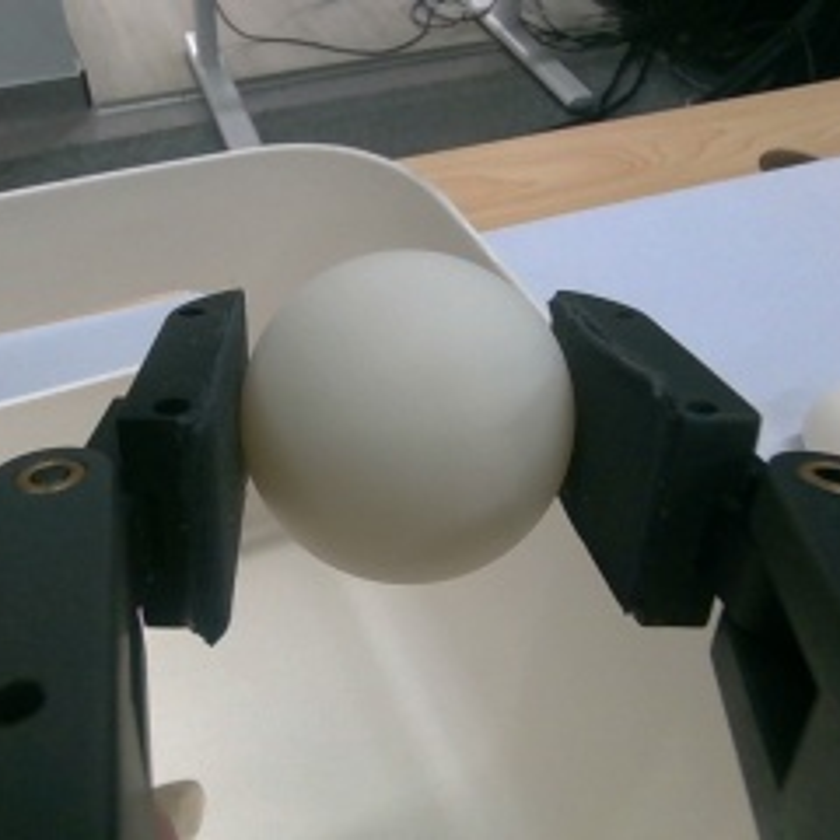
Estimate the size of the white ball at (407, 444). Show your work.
Actual size ~ 4.7 cm
Edge pixels: (407, 250), (407, 582)
Size in the image = 582 - 250 = 332 px
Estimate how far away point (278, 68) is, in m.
1.813
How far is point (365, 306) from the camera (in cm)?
10.3
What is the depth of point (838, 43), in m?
1.368
